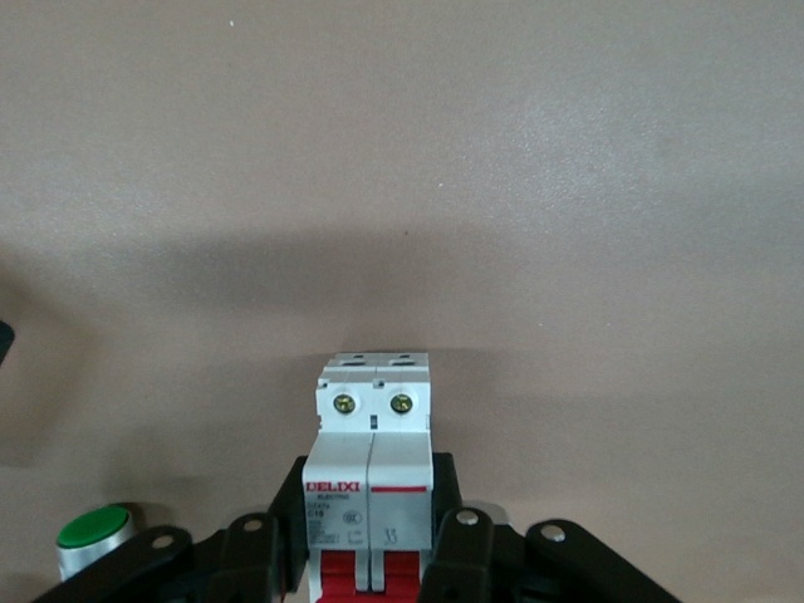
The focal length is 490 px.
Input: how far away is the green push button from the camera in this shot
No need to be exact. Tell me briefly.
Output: About 199 millimeters.
